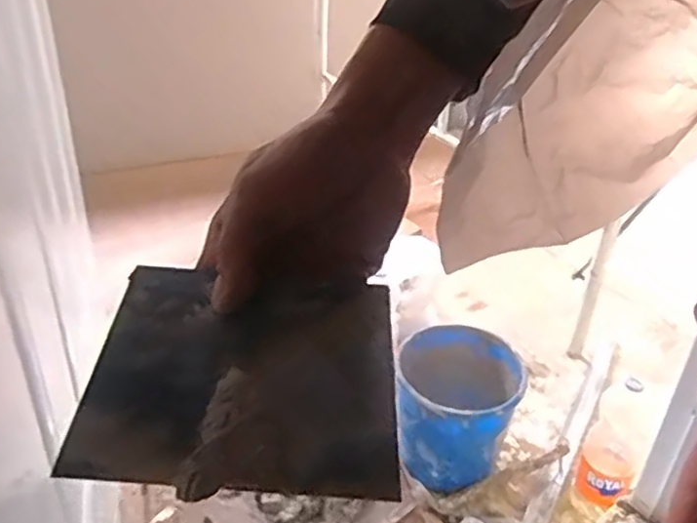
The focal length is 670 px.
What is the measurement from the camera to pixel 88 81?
2133 millimetres

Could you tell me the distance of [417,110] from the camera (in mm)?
359

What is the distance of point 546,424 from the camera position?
4.873 feet

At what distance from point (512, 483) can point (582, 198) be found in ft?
3.008

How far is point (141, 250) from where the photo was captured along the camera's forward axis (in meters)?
2.174

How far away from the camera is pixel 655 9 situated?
18.42 inches

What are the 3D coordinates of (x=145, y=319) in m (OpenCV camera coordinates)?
(-0.093, 0.027, 0.325)

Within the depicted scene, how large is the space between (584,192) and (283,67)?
2119mm

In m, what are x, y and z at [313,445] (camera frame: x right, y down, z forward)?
(-0.015, 0.081, 0.299)

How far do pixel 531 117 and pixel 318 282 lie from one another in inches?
11.38

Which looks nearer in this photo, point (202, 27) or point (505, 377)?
point (505, 377)

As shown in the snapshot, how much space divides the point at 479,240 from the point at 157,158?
1975 mm

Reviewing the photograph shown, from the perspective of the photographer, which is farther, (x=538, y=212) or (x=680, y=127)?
(x=538, y=212)

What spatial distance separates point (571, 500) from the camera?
1.325m

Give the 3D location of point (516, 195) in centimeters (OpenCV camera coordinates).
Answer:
(15.5, -6.1, 60.5)

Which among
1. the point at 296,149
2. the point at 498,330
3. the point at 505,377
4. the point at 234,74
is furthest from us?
the point at 234,74

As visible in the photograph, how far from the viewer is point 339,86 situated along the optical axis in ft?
1.104

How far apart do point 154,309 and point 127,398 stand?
0.042 m

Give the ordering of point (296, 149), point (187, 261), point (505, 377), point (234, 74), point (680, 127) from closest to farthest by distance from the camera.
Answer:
point (296, 149), point (680, 127), point (505, 377), point (187, 261), point (234, 74)

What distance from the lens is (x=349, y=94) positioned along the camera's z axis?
33.5 cm

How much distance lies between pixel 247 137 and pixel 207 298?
229.1 cm

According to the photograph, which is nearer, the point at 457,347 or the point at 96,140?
the point at 457,347

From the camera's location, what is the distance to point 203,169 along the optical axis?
2.491m
